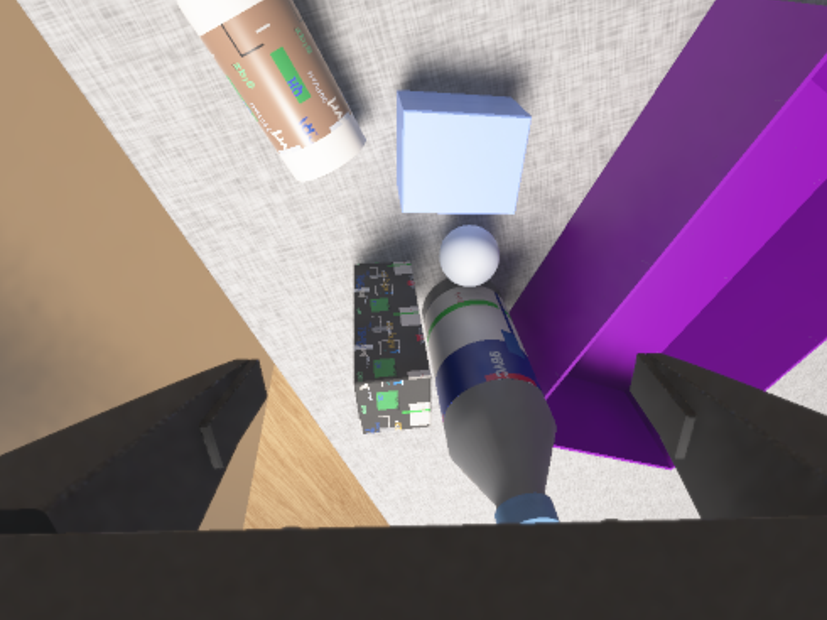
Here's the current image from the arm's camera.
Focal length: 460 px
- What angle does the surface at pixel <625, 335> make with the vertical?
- 90°
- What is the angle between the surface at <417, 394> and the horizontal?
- 0°
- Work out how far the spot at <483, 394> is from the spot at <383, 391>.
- 5 cm
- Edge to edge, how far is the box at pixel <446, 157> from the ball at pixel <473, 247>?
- 2 cm
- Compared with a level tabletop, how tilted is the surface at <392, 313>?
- 90°
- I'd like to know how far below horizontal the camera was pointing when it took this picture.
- 54°
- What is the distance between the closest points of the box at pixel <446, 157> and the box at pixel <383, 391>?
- 5 cm
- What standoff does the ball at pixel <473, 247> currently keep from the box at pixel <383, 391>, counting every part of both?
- 2 cm
